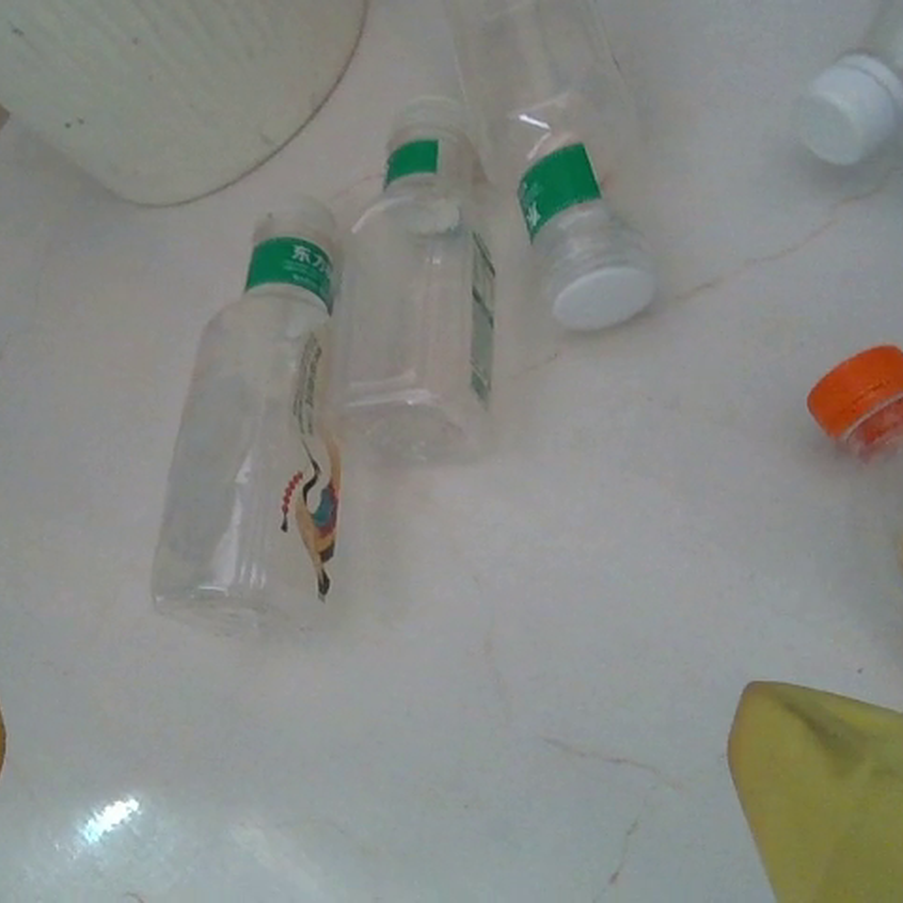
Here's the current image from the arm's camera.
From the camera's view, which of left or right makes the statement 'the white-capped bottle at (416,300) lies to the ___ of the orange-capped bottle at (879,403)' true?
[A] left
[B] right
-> [A]
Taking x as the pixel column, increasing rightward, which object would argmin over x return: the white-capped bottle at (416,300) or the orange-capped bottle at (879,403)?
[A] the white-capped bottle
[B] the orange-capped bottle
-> [A]
